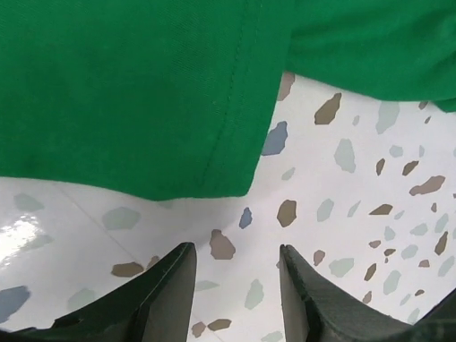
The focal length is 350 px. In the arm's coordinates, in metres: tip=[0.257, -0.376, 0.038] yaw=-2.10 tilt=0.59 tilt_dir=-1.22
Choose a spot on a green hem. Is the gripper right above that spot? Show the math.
Green hem: at (250, 109)
Spot straight below the gripper: (216, 221)
Error right in the picture ≈ 0.014 m
Error up in the picture ≈ 0.055 m
Picture right, in the arm's axes = (cos(yaw), sin(yaw)) = (cos(-2.10), sin(-2.10)) = (-0.505, -0.863)
Picture up, in the arm's axes = (-sin(yaw), cos(yaw)) = (0.863, -0.505)
Move = error right × picture right + error up × picture up = 0.014 × (-0.505, -0.863) + 0.055 × (0.863, -0.505) = (0.040, -0.040) m
New position = tip + move = (0.257, -0.376) + (0.040, -0.040) = (0.297, -0.416) m
Distance to move = √(0.040² + (-0.040)²) = 0.057 m
Lined up (within 0.02 m)? 0.057 ≥ 0.02, so no
